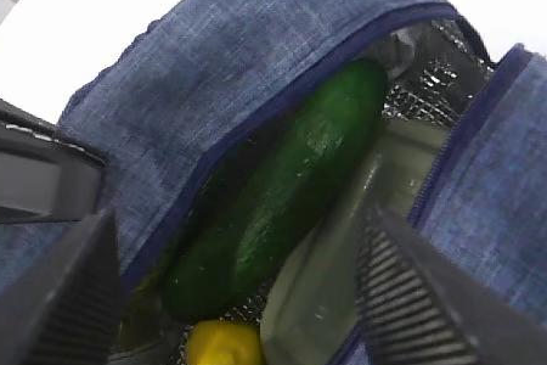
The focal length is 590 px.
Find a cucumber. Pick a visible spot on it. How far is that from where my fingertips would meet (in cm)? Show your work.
Where the fingertips would meet: pixel (234, 252), depth ≈ 12.1 cm
Cucumber: pixel (274, 192), depth ≈ 21.8 cm
Ahead = object depth - fingertip depth = 21.8 - 12.1 = 9.7 cm
Right of the fingertips ≈ 1.4 cm
Down from the fingertips ≈ -0.2 cm
Straight-line distance = √(ahead² + right² + down²) = √(9.7² + 1.4² + (-0.2)²) = 9.8 cm
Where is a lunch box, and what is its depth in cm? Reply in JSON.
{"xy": [334, 265], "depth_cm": 22.2}
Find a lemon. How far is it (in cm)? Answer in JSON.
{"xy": [215, 359], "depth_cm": 23.6}
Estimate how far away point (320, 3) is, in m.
0.170
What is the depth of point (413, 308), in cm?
9.0
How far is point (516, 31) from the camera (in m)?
0.331
